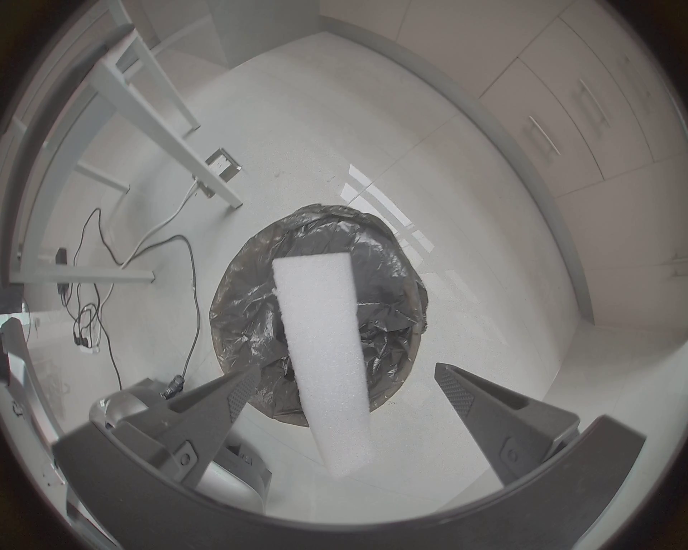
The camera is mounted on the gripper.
* **the surface at [393, 280] z-depth:** 18.6 cm
* **sensor-to-surface at [439, 153] distance:** 47.9 cm
* **farther object (the surface at [444, 323] | the surface at [203, 319]):** the surface at [444, 323]
* **the surface at [376, 337] range from camera:** 20.7 cm
* **the surface at [262, 116] z-depth:** 42.2 cm
